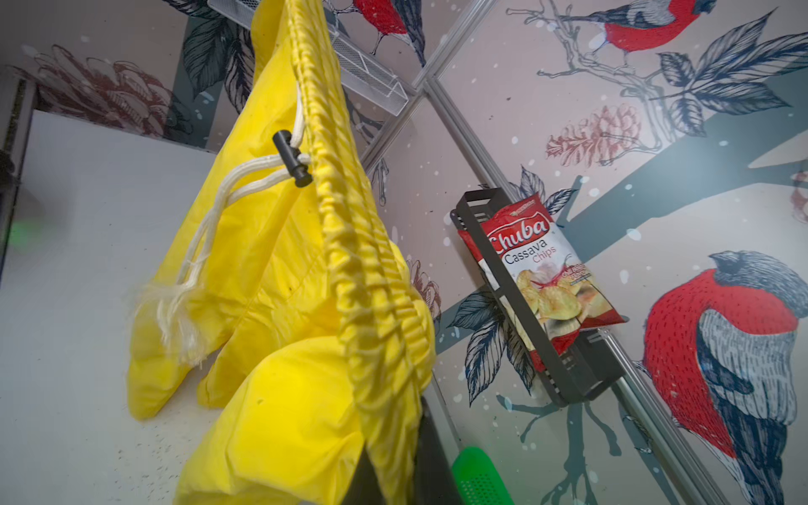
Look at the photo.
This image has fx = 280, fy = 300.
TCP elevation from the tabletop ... 18.4 in
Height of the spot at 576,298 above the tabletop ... 16.7 in
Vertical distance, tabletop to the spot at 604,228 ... 20.2 in
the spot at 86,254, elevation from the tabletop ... 0.0 in
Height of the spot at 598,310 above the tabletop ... 17.2 in
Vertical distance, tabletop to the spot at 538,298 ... 14.8 in
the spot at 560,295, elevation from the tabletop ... 15.9 in
